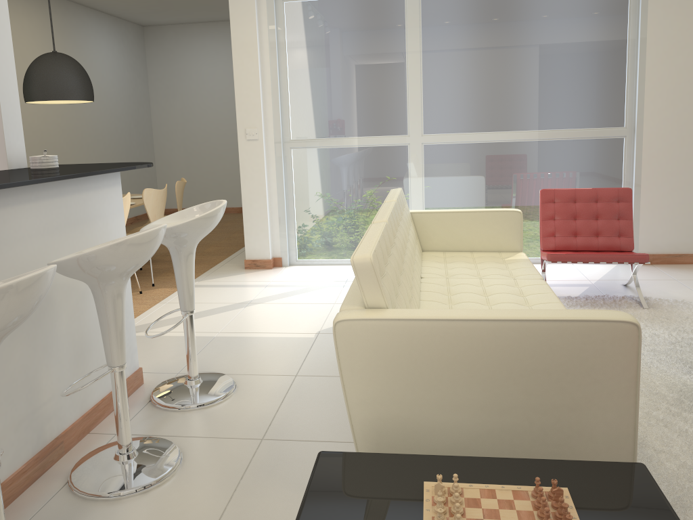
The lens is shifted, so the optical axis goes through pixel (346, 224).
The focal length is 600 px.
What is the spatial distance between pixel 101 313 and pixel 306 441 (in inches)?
40.9

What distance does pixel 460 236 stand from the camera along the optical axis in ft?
14.2

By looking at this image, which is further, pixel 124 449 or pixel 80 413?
pixel 80 413

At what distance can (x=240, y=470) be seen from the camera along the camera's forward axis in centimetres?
244

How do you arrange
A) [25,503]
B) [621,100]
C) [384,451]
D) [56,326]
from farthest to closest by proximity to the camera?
[621,100], [56,326], [25,503], [384,451]

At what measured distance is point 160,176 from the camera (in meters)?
10.4

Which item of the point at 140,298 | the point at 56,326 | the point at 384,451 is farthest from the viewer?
the point at 140,298

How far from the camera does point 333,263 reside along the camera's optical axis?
19.9 feet

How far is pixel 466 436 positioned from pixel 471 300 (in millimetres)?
1233

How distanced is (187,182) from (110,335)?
833 cm

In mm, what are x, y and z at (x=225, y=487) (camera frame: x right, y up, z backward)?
(-473, -1021, -2331)

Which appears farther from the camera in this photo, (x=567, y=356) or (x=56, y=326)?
(x=56, y=326)

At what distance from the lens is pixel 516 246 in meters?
4.30

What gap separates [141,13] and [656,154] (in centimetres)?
735

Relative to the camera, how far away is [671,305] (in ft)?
14.1

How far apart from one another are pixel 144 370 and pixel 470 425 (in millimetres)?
2240

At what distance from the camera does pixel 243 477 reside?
2.39m

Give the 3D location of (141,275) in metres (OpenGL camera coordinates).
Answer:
(-2.04, -0.51, -5.98)

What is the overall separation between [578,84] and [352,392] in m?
4.47

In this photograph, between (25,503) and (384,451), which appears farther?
(25,503)

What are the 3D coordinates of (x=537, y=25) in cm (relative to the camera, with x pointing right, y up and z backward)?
(174, 182, -546)

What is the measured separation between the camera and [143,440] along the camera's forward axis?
2.63 m

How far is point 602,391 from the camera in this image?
1.90 m
